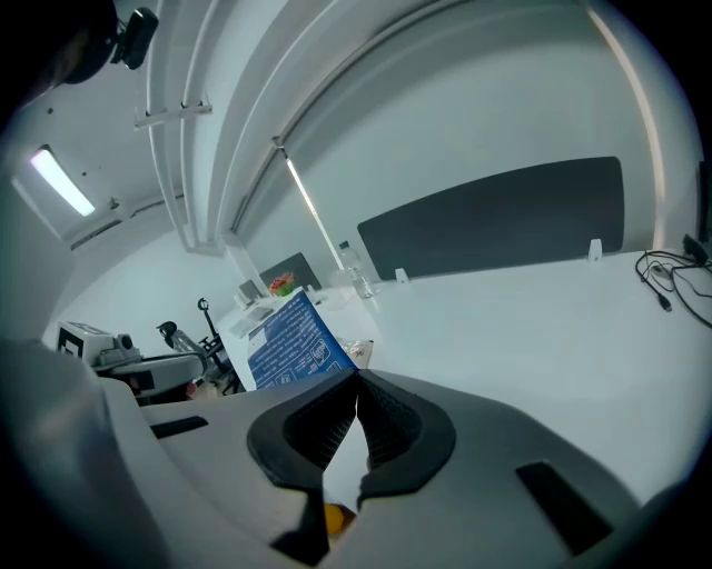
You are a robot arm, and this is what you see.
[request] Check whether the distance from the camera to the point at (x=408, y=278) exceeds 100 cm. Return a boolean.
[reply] False
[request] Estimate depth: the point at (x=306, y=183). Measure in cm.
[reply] 94.9 cm.
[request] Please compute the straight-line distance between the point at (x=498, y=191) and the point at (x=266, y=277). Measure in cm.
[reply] 147.9 cm.
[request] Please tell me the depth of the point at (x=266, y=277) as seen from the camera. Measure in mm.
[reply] 1295 mm.
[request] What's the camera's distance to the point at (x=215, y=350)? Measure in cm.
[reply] 129.7 cm.
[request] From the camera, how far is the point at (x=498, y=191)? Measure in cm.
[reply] 29.2 cm.
